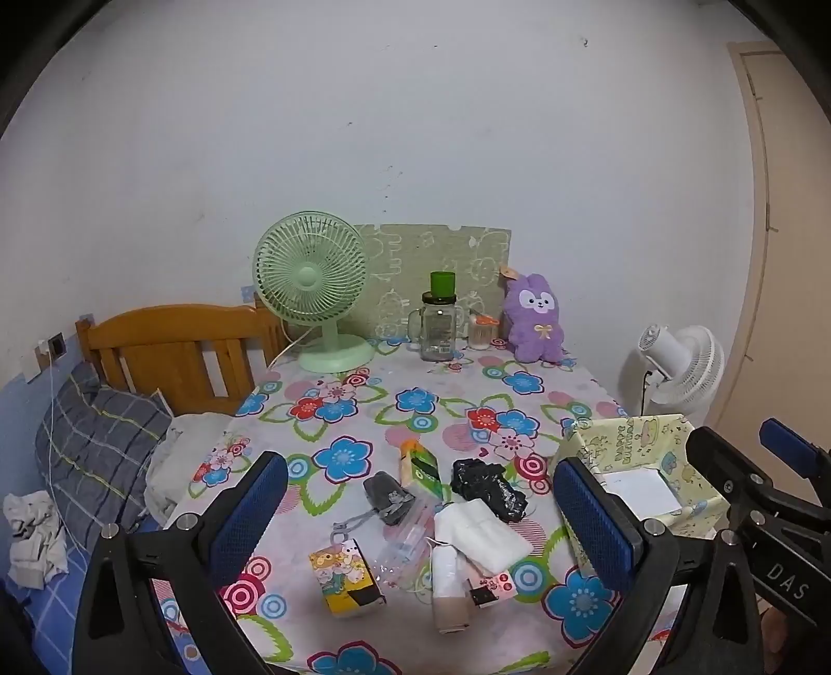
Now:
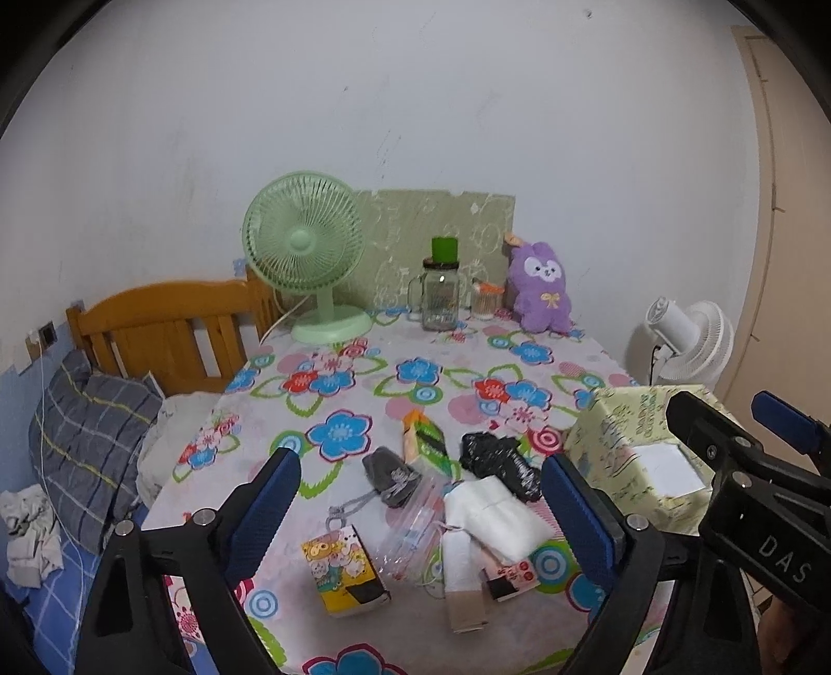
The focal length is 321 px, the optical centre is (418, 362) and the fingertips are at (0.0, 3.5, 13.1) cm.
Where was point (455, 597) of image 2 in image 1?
[442, 602]
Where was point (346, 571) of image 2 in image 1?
[348, 578]
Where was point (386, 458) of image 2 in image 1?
[385, 481]
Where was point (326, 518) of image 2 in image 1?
[331, 532]
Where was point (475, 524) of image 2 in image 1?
[461, 540]
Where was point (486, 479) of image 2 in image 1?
[473, 501]
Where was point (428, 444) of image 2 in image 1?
[422, 470]
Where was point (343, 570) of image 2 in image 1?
[345, 577]
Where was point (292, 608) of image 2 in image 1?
[299, 609]
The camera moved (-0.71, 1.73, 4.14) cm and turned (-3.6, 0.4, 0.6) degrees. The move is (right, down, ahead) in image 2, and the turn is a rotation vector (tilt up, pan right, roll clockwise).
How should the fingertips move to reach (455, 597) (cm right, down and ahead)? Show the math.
Same point in image 1: (442, 602)
Lens distortion: too large to triangulate
Depth by eye ≈ 19.7 cm
Right of the camera ≈ 2.8 cm
Down from the camera ≈ 18.1 cm
Offset = (right, down, depth) − fingertips = (2.8, 18.1, 19.7) − (0.0, 3.5, 13.1) = (2.8, 14.6, 6.6) cm
If I closed now, would that point be between the fingertips? no
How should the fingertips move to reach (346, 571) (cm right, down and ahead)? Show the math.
Same point in image 1: (348, 578)
Lens distortion: too large to triangulate
Depth by eye ≈ 20.9 cm
Right of the camera ≈ -5.7 cm
Down from the camera ≈ 16.4 cm
Offset = (right, down, depth) − fingertips = (-5.7, 16.4, 20.9) − (0.0, 3.5, 13.1) = (-5.7, 12.9, 7.8) cm
If I closed now, would that point be between the fingertips? no
